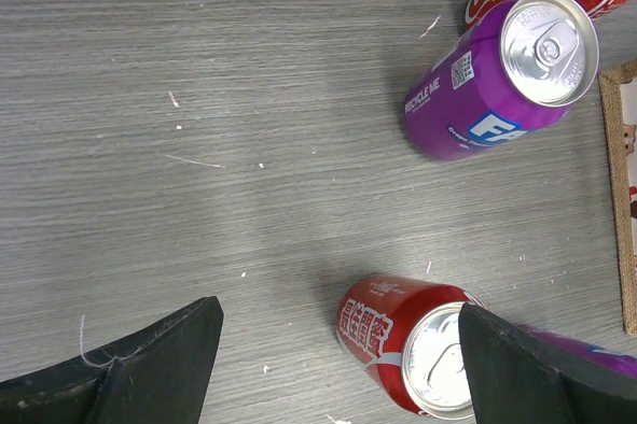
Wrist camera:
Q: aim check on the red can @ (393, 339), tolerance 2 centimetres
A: no
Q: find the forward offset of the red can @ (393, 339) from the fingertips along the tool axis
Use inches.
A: 0.4 inches
